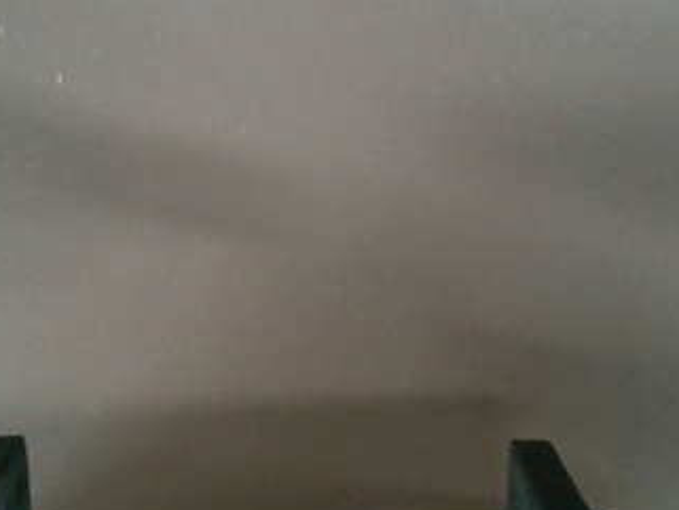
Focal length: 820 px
Determine whether the spot at pixel (x=390, y=1) is positioned farther from the camera than the spot at pixel (x=144, y=331).

No.

Checking: how far is the spot at pixel (x=438, y=398) from my camera right now? (Unit: metres)

0.344

how far away is the spot at pixel (x=223, y=430) from the camera in this shot
(Unit: metres)

0.346

Where along the depth axis is the spot at pixel (x=174, y=32), counting from the camera? (Unit: metres)

0.277

